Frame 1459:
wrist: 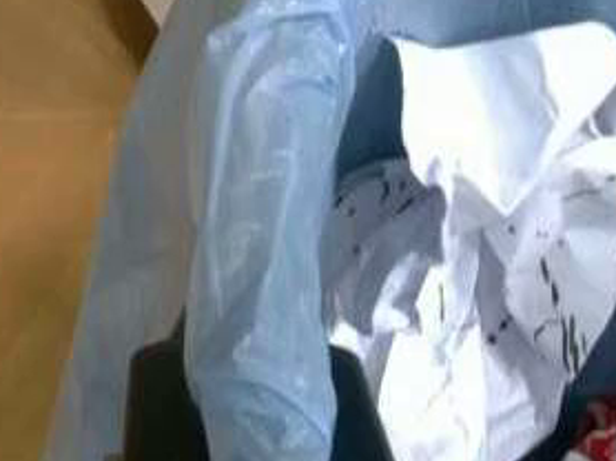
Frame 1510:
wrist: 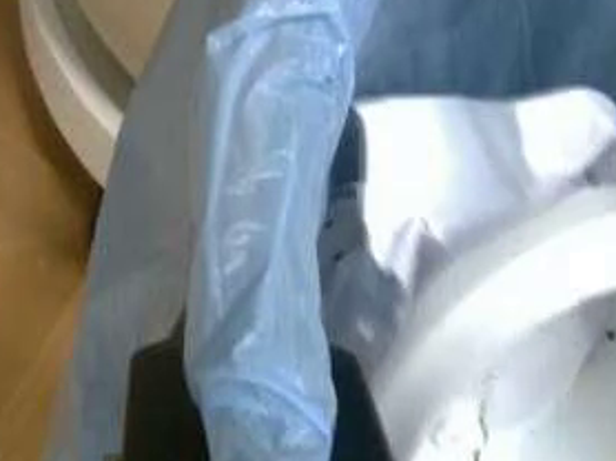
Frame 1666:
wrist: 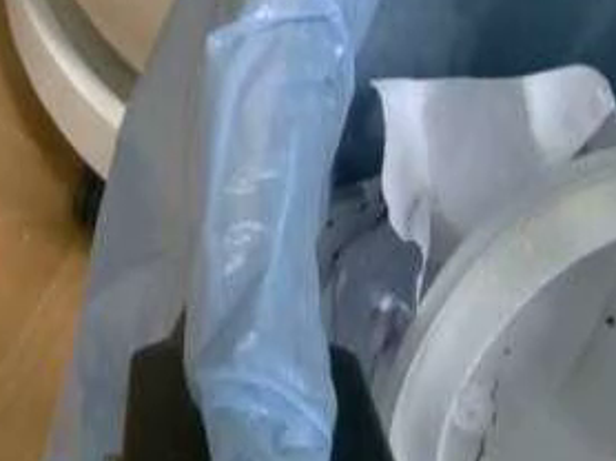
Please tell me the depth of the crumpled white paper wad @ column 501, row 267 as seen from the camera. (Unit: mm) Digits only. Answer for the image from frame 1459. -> 193
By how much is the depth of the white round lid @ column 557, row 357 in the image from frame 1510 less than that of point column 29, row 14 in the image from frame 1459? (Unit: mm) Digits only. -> 336
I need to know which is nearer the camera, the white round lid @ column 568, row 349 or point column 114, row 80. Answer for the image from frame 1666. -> white round lid @ column 568, row 349
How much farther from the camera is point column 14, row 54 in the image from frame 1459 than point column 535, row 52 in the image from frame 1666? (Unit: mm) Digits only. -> 313
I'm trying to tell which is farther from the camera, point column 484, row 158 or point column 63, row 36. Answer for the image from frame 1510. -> point column 63, row 36
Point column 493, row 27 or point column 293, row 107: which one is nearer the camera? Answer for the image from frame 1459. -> point column 293, row 107
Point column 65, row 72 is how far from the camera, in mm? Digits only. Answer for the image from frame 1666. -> 444
